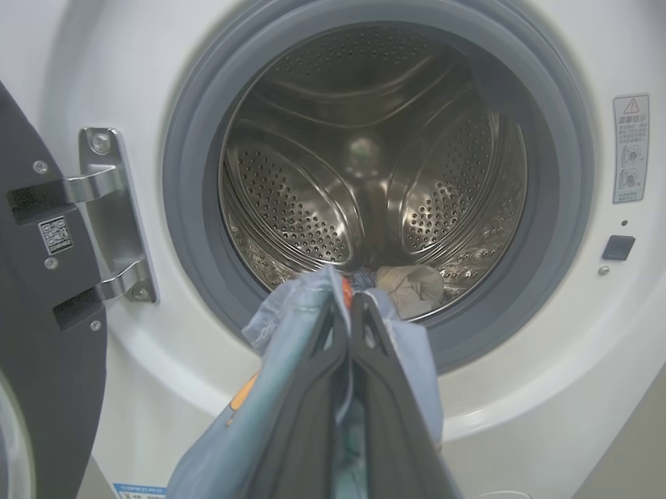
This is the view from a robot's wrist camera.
Find the real distance, not the image one, between the point at column 166, row 294 and the point at column 225, row 235.
7.0 cm.
Find the real distance, not the image one, between the point at column 644, row 249 and the point at column 201, row 174.
36.6 cm.
Find the real distance, not the image one, between the point at column 562, row 431 and the point at column 52, row 404.
44.9 cm.
Compared with the point at column 644, row 249, is the point at column 52, row 404 farther from the camera?
Nope.
